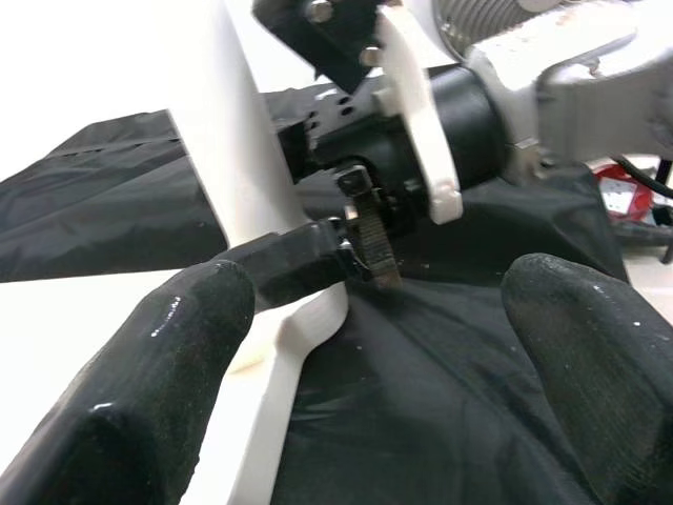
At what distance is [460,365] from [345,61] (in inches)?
5.69

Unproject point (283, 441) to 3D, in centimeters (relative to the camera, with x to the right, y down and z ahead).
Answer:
(-2.6, 8.8, 19.4)

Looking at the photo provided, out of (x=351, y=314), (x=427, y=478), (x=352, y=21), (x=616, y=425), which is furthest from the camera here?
(x=351, y=314)

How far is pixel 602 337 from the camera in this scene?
6.7 cm

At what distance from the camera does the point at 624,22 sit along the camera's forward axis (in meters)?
0.131

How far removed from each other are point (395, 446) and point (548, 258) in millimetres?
122

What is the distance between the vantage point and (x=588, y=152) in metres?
0.146

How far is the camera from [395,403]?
0.194 meters

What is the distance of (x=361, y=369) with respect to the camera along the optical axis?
0.213 meters

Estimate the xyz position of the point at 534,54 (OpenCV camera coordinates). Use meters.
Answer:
(0.063, -0.064, 0.136)

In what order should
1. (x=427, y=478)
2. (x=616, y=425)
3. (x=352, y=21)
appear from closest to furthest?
1. (x=616, y=425)
2. (x=352, y=21)
3. (x=427, y=478)

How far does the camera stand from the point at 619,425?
62 millimetres

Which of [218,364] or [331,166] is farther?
[331,166]

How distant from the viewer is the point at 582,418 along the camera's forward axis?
0.070 meters

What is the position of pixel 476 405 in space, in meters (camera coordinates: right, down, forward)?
(0.060, 0.068, 0.184)

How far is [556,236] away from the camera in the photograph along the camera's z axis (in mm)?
242

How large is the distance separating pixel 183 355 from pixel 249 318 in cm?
3.3

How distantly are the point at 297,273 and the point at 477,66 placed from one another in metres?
0.093

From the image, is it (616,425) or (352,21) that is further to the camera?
(352,21)

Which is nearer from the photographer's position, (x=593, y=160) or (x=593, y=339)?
(x=593, y=339)

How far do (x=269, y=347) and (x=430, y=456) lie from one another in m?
0.082

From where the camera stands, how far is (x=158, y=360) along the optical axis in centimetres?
6.1
